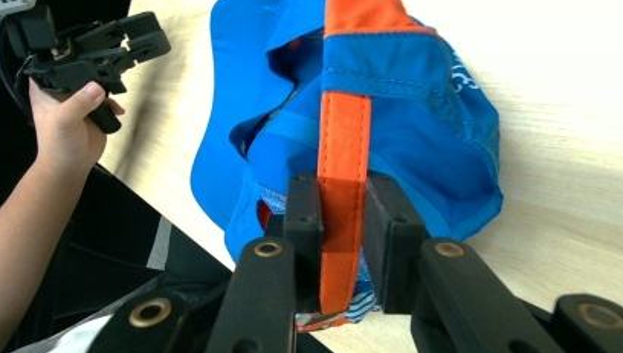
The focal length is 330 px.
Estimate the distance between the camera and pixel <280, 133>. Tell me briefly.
The camera depth at pixel <280, 133> is 13.4 cm.
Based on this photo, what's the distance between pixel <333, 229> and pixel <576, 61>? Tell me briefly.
Pixel <333, 229> and pixel <576, 61> are 11.9 cm apart.
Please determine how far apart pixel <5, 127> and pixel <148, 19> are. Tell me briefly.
From pixel <5, 127> to pixel <148, 19> it is 71.9 cm.
